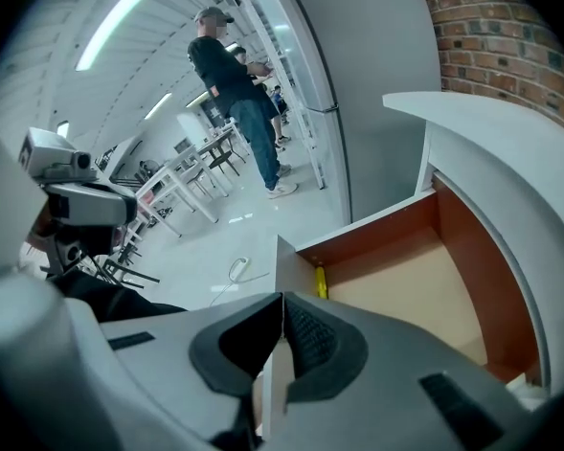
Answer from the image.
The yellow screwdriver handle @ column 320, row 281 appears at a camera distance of 0.301 m.
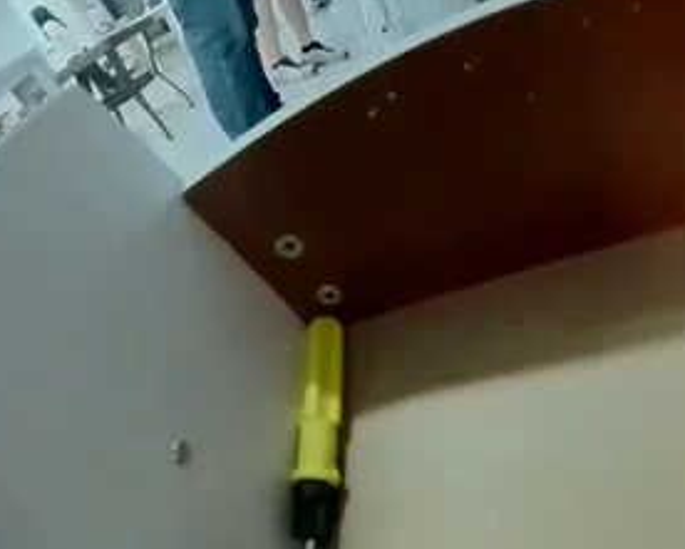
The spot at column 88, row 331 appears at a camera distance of 0.087 m.
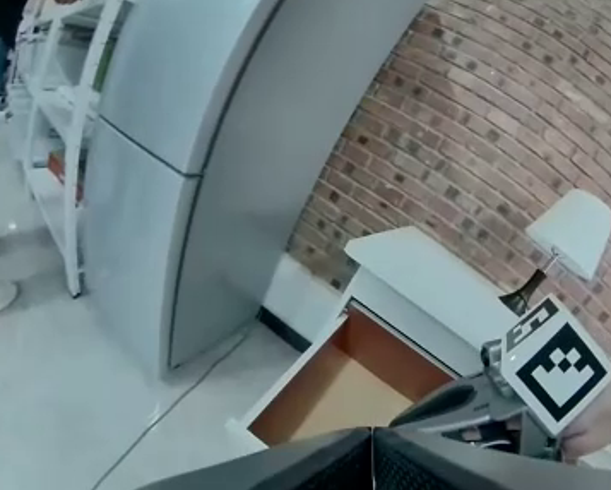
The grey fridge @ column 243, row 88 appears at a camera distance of 0.500 m.
